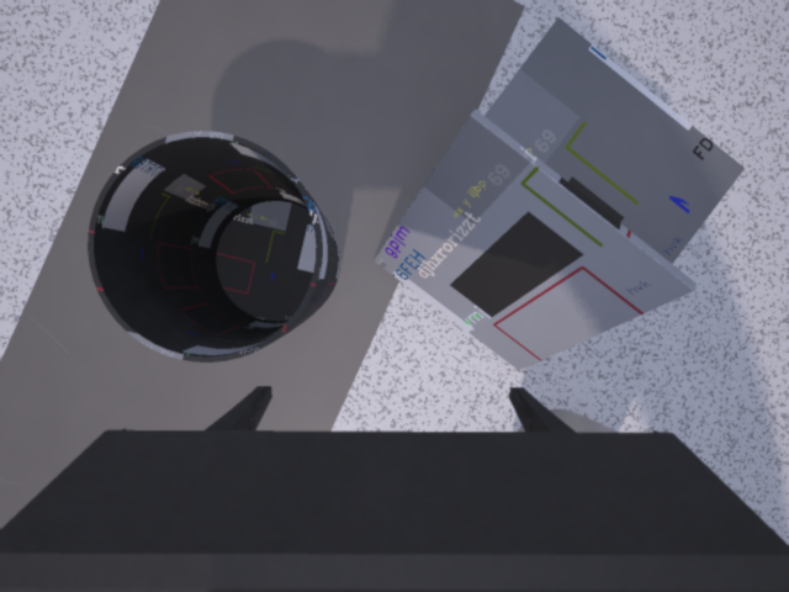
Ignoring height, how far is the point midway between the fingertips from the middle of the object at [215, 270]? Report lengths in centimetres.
9.7

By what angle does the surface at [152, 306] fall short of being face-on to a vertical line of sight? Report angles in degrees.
89

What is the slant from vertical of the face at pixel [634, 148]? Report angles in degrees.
90

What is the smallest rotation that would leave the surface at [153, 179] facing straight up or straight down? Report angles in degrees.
90

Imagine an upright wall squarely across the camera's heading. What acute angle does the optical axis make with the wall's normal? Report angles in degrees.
87

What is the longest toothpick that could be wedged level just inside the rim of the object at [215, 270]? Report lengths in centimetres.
9.3

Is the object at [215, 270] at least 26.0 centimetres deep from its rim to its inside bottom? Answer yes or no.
No.

